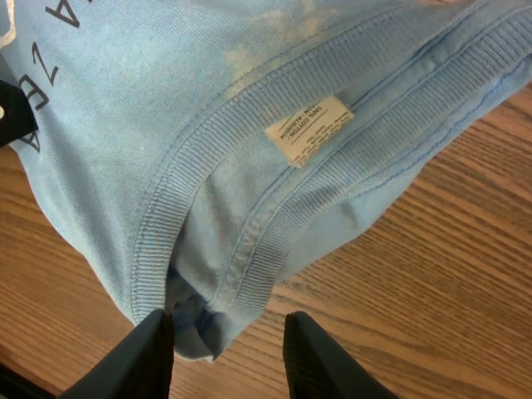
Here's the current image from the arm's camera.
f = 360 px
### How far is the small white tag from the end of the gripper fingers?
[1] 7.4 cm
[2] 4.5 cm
[1]

